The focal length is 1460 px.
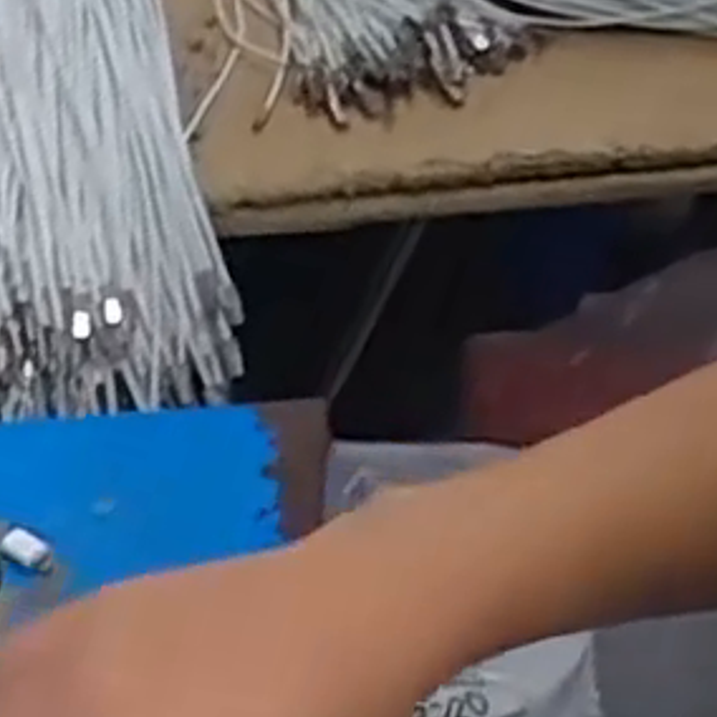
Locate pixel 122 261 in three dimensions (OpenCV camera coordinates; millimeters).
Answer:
(-121, -50, 752)

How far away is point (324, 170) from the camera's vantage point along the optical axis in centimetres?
79.3

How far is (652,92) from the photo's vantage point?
33.83 inches

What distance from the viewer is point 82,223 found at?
74.1cm

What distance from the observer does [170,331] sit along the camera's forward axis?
2.509ft

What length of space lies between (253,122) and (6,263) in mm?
181

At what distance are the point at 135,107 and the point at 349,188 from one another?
4.89 inches

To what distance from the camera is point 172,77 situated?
0.825 m

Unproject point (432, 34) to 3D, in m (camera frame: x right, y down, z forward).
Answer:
(0.043, -0.189, 0.843)

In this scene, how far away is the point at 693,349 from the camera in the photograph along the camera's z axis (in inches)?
40.89

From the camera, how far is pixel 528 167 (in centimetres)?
77.3

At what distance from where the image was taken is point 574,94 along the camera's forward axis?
854 millimetres

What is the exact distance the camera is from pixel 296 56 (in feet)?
2.840

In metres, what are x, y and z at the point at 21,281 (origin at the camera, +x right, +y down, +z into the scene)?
(-0.162, -0.037, 0.710)

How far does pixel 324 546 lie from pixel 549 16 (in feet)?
1.812
